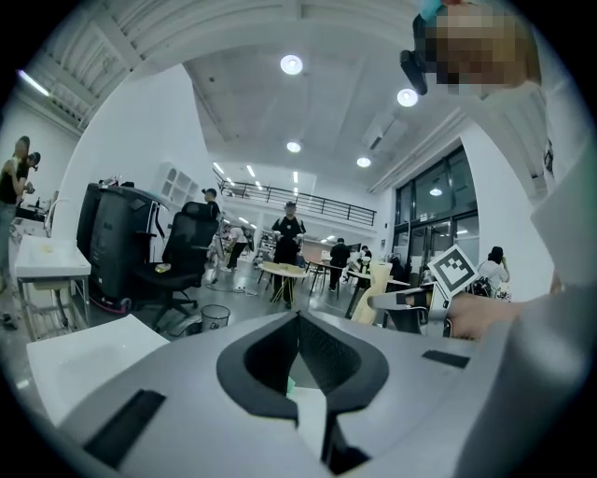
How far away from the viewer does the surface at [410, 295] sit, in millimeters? 182 mm.
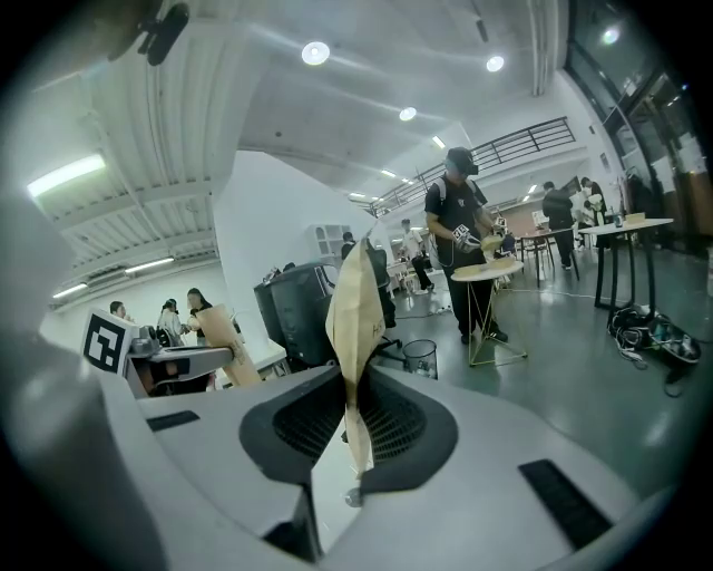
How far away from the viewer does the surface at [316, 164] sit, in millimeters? 6213 mm.
